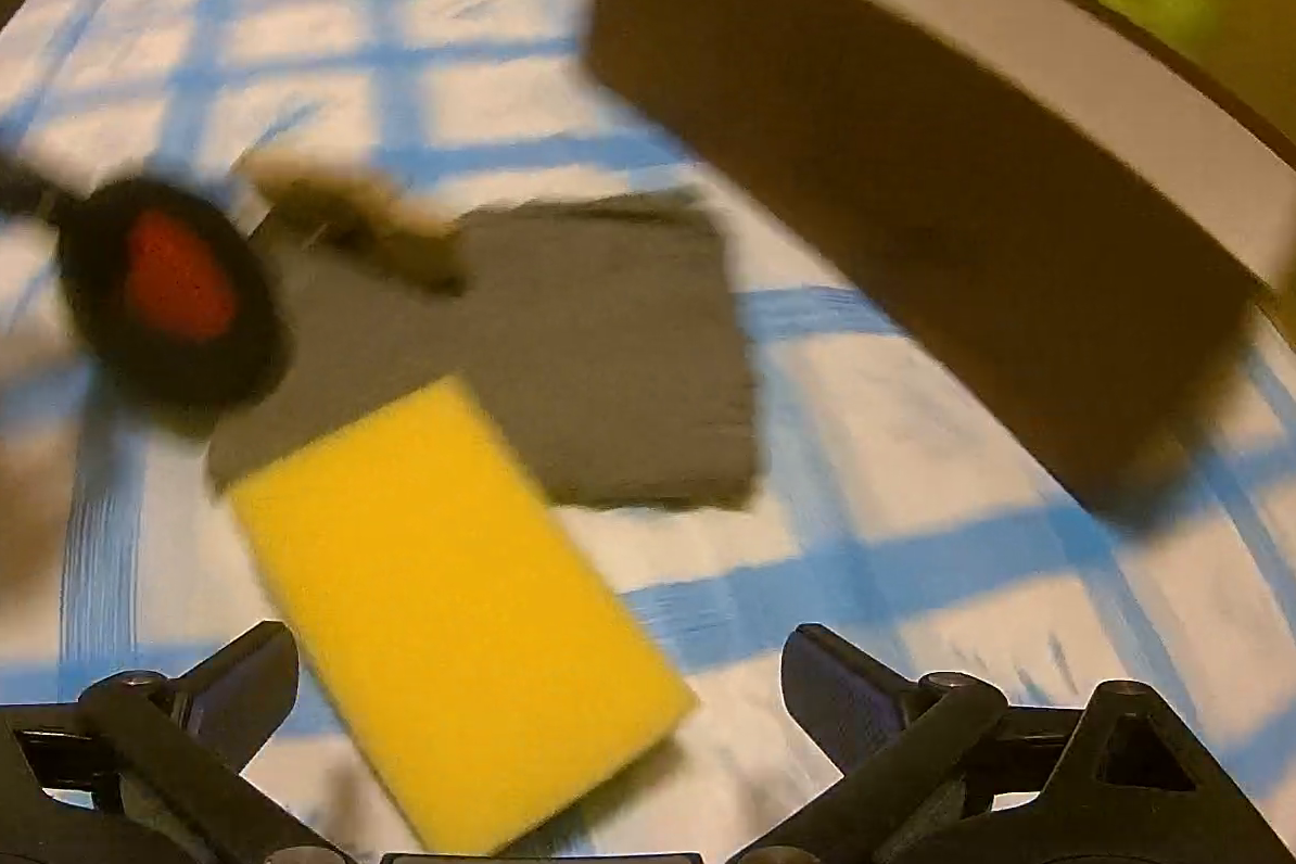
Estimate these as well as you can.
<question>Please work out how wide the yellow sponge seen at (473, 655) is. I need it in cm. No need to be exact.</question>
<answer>7 cm</answer>
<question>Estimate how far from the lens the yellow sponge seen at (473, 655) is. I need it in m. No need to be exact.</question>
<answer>0.17 m</answer>
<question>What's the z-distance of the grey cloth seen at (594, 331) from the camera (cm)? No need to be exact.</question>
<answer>28 cm</answer>
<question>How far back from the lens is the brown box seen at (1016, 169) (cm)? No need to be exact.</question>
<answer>23 cm</answer>
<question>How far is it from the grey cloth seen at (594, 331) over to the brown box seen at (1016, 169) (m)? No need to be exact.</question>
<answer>0.16 m</answer>
